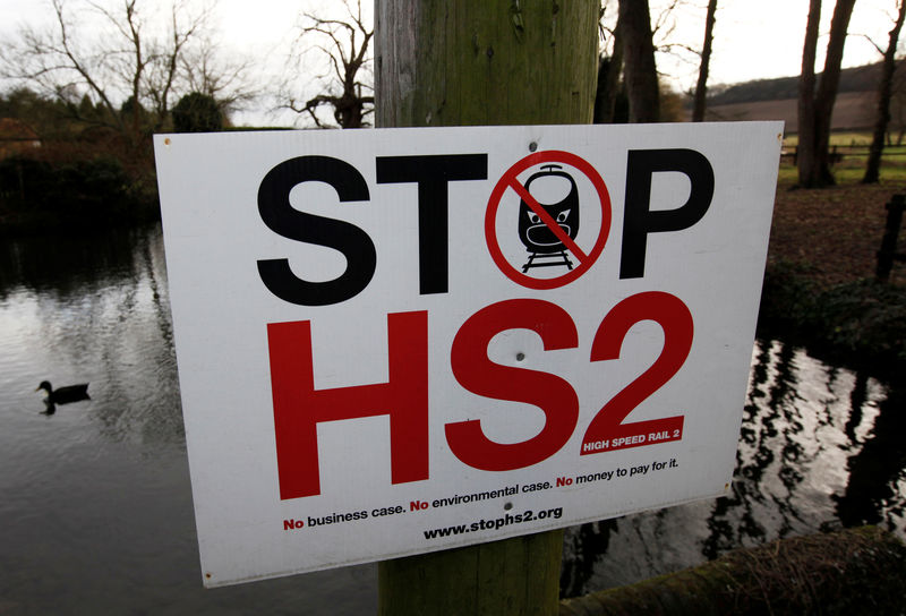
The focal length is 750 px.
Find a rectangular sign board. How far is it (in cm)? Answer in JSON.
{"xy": [459, 331], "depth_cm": 73.6}
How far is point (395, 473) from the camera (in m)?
0.758
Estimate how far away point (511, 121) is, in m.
0.704
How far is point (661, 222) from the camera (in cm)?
77.2
